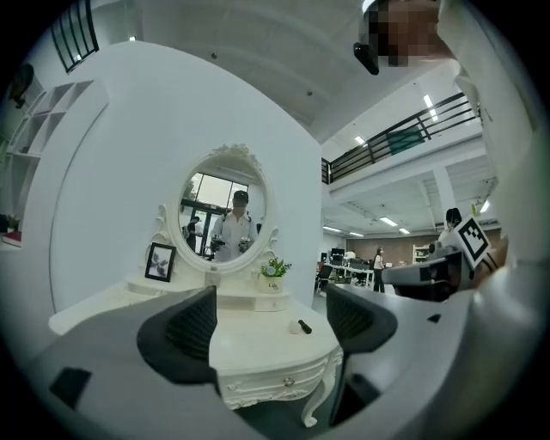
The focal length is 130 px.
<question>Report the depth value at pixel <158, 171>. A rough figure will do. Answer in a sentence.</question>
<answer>It's about 0.52 m away.</answer>
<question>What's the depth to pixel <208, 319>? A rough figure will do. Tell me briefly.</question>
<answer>Depth: 0.06 m.</answer>
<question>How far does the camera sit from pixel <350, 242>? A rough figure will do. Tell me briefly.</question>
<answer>Around 5.96 m.</answer>
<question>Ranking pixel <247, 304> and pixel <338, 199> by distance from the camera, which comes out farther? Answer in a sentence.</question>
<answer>My answer is pixel <338, 199>.</answer>
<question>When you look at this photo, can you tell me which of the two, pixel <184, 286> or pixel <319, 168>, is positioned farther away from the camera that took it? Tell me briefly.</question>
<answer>Pixel <319, 168>.</answer>
